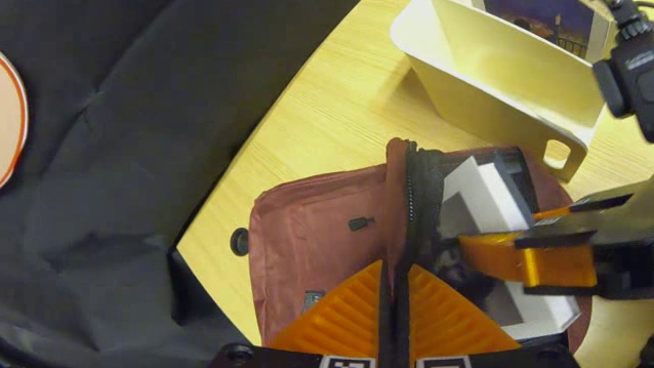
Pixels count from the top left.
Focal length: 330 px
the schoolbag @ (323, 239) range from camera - 40 cm
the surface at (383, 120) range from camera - 50 cm
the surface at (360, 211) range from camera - 38 cm
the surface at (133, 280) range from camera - 55 cm
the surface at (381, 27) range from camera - 55 cm
